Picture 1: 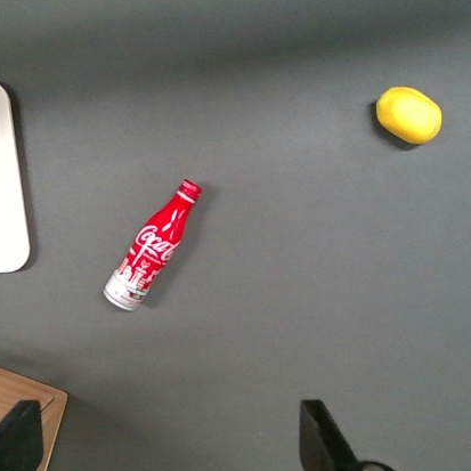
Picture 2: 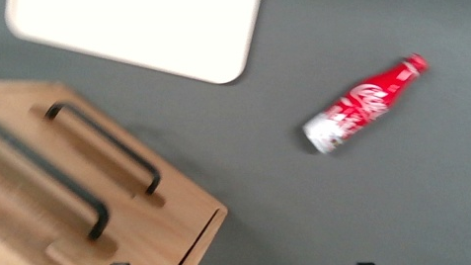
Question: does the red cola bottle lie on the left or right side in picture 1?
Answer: Left.

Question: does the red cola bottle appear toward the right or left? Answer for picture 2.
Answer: Right.

